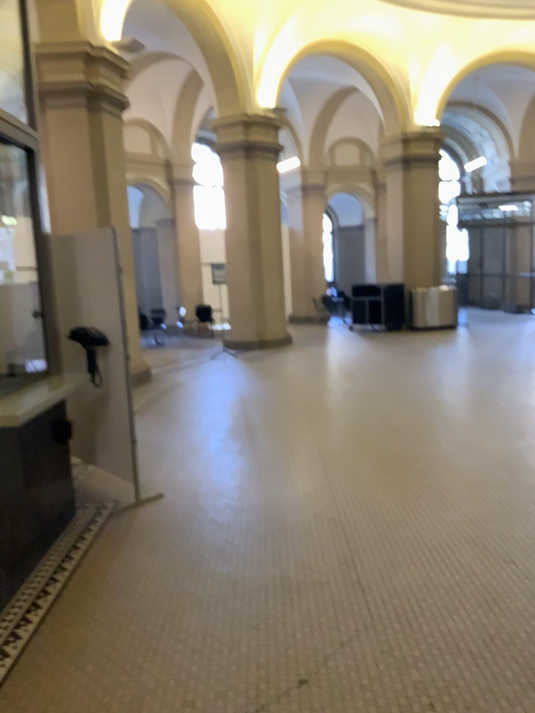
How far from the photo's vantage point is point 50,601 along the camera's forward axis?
115 inches

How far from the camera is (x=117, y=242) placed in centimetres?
412

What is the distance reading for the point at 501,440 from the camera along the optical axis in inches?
197

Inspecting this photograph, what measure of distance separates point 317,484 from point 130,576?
5.21 ft

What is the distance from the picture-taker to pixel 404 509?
3771mm

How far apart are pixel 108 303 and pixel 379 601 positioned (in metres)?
2.57

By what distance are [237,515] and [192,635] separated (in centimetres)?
125

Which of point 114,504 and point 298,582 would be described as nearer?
point 298,582

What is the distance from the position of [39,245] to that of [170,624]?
288 centimetres

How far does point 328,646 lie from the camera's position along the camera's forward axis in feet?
8.14

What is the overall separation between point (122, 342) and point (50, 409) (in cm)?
75

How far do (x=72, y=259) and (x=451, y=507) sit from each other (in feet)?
10.5

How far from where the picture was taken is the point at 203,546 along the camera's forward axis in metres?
3.43

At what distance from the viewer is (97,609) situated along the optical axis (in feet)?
9.30

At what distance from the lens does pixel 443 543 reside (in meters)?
3.32

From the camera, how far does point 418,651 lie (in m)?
2.42

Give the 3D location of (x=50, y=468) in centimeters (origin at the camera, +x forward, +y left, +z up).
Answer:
(369, 133, -74)

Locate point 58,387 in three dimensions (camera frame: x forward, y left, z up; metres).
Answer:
(3.76, 1.30, -0.24)

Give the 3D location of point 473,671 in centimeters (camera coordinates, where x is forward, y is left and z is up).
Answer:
(230, -79, -124)
